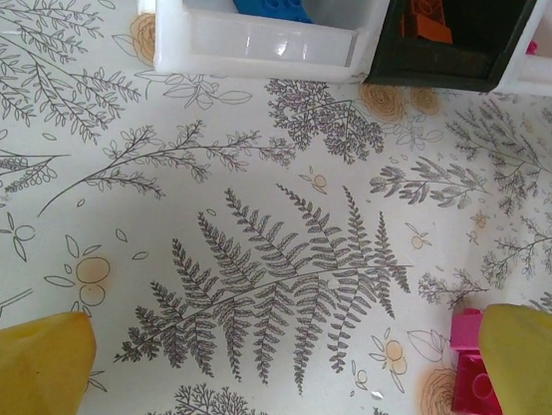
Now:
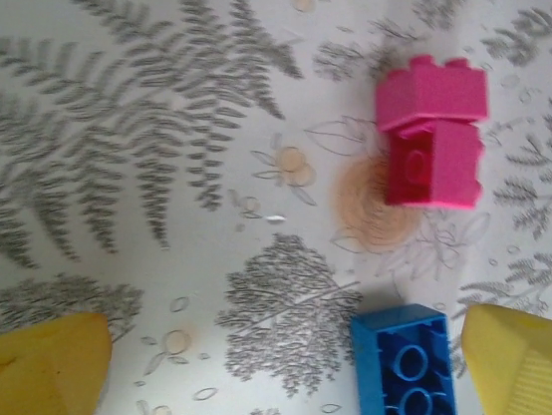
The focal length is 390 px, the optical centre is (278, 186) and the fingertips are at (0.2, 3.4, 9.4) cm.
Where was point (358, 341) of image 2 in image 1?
out of view
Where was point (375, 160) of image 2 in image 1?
[448, 371]
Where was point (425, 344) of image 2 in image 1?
out of view
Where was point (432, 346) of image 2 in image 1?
out of view
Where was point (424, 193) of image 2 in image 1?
[491, 410]
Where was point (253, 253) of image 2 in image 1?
out of view
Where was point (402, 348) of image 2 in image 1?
out of view
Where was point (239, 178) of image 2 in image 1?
[359, 353]
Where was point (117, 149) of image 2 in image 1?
[288, 303]
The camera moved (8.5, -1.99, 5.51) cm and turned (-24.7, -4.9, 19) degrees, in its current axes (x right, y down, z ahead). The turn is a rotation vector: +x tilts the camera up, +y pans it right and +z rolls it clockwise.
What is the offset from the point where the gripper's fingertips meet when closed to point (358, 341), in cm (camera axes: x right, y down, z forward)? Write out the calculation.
Same point in image 1: out of view, so can't triangulate
Depth ≈ 15.0 cm
Right of the camera = (x - centre x) · depth / focal length = (358 - 278) · 15.0 / 390 = 3.1 cm
Down from the camera = (y - centre y) · depth / focal length = (341 - 186) · 15.0 / 390 = 6.0 cm
From the fingertips = (right, down, depth) - fingertips = (3.1, 6.0, 15.0) - (0.2, 3.4, 9.4) = (2.9, 2.6, 5.6) cm
If I closed now, would that point be between the fingertips? no
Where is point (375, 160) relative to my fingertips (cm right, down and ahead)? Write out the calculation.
Same point in image 1: (448, 371)
Lens distortion: small
Corrected for the turn = (448, 371) rotated by (24.7, 4.9, -19) degrees = (498, 130)
Parallax in x = 498 - 375 = 123 px
Pixels from centre = 498 - 278 = 220 px
Depth = (focal length · move right - pixels from centre · move ahead) / parallax = (390 · 8.5 - 220 · 5.51) / 123 = (3315 - 1212.2) / 123 = 2102.8 / 123 = 17.1 cm
Right of the camera = (x - centre x) · depth / focal length = (375 - 278) · 17.1 / 390 = 4.3 cm
Down from the camera = (y - centre y) · depth / focal length = (160 - 186) · 17.1 / 390 = -1.1 cm
From the fingertips = (right, down, depth) - fingertips = (4.3, -1.1, 17.1) - (0.2, 3.4, 9.4) = (4.1, -4.5, 7.7) cm
If I closed now, would that point be between the fingertips? no
